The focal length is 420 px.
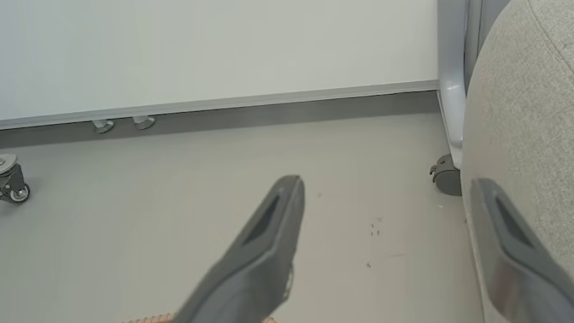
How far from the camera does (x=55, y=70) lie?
78.3 centimetres

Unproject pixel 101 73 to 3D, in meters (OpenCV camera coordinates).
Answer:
(-0.307, -0.148, 0.772)

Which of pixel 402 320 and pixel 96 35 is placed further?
pixel 96 35

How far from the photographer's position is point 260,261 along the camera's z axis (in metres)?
0.09

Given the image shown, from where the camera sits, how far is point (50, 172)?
2.830ft

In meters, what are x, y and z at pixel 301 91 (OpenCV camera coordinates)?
(0.027, -0.121, 0.730)

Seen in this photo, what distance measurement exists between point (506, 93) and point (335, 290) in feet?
1.10

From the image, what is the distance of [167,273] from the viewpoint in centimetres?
61.6

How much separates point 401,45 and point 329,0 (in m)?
0.13

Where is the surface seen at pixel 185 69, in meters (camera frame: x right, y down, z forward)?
(-0.164, -0.153, 0.739)

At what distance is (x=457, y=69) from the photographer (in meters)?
0.63

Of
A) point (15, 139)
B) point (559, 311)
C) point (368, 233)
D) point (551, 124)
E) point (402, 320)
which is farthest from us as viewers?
point (15, 139)

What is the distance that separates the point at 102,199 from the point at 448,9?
63.6cm

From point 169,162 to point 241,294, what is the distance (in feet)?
2.45

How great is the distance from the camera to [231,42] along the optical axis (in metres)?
0.69

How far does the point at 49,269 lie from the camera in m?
0.68

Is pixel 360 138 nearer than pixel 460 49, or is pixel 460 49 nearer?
pixel 460 49

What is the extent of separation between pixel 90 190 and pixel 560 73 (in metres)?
0.76

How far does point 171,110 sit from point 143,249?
0.26 metres

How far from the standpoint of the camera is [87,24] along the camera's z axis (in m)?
0.71

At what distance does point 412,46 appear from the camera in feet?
2.10

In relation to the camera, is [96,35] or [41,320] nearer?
[41,320]

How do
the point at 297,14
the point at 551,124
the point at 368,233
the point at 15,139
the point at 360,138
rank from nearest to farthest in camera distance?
the point at 551,124, the point at 368,233, the point at 297,14, the point at 360,138, the point at 15,139
